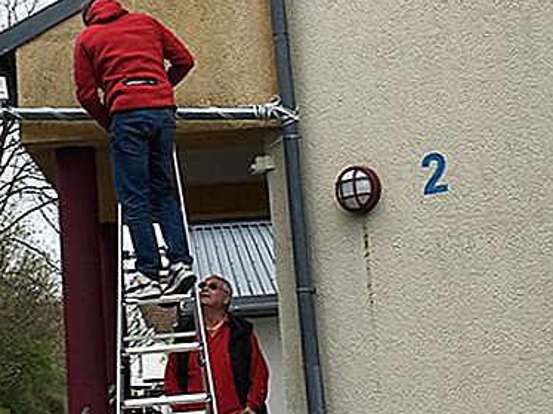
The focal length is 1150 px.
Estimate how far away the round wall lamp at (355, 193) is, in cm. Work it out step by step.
Edge pixels: (357, 165), (357, 215)
Actual size ≈ 29.4 cm
Apparent size = 215 − 165 = 50 px
Distance from the camera = focal length × actual size ÷ apparent size = 1150 × 29.4 ÷ 50 = 676.2 cm
